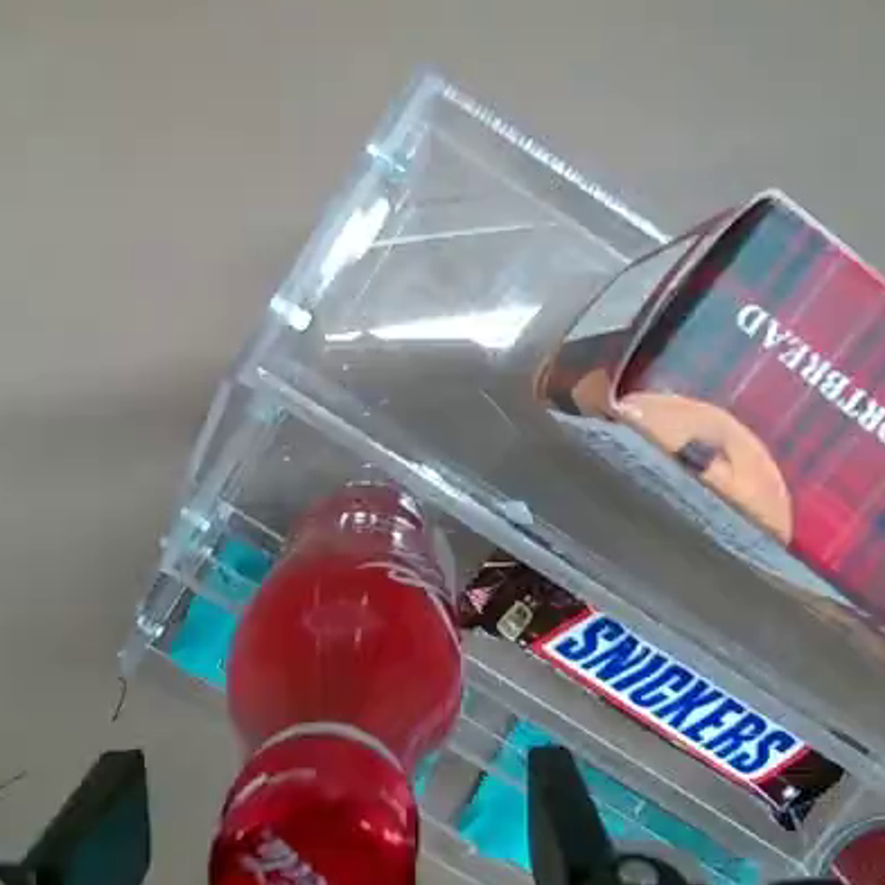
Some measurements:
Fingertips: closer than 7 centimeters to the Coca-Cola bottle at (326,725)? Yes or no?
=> yes
